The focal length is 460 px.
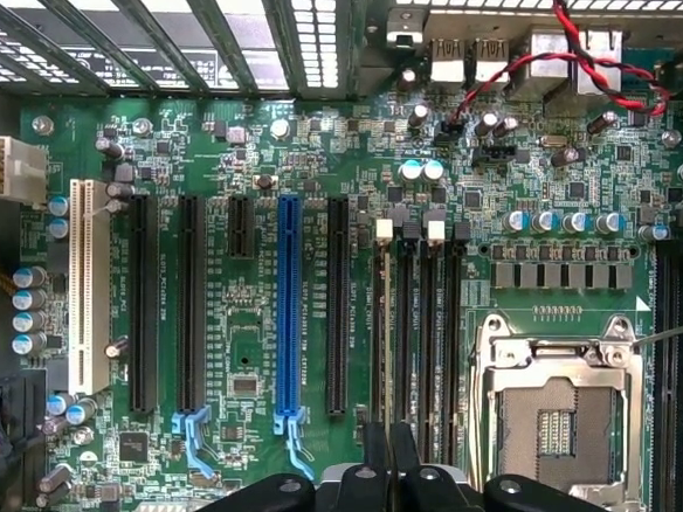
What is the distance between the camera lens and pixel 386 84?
200 mm

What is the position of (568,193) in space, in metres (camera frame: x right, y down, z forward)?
(0.100, -0.027, 0.199)

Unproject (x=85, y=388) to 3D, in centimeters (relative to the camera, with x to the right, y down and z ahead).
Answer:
(-10.2, 5.3, 18.3)

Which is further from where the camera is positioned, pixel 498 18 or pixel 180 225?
pixel 180 225

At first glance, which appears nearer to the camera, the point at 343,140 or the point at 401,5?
the point at 401,5

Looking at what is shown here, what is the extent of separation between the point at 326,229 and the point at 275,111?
0.056 m

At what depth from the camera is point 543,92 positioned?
0.617 ft

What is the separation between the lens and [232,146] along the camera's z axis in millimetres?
200

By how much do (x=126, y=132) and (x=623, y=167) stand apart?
0.217m

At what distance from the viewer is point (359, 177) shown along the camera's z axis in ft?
0.655

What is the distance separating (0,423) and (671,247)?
0.276 metres

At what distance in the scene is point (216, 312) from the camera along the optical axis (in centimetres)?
19.9

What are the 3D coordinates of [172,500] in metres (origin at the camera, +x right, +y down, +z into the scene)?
(-0.073, 0.106, 0.197)

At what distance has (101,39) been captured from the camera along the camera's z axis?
0.152m

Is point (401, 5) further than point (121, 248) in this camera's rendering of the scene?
No

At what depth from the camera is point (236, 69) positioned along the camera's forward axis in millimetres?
172

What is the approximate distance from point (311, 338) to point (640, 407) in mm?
148

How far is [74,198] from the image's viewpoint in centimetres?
18.4

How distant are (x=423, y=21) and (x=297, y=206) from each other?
85 mm

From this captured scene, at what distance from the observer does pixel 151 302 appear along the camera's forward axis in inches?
7.71

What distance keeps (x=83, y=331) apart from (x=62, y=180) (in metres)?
0.066
